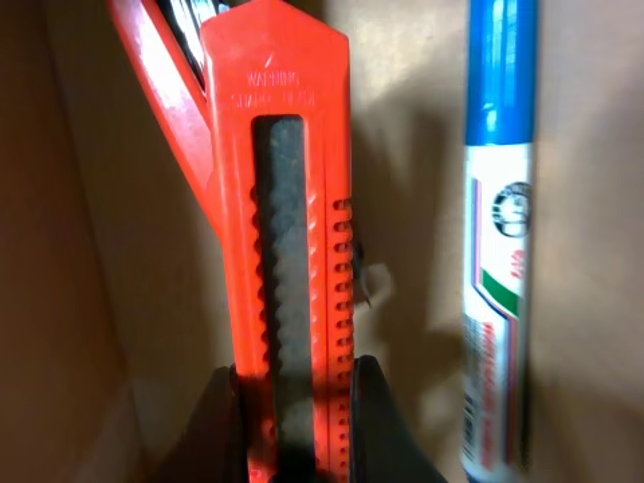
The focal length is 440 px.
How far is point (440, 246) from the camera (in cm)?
12.0
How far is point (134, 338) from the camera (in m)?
0.148
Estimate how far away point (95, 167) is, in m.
0.133
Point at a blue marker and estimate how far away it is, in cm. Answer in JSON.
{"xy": [502, 22], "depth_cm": 9.4}
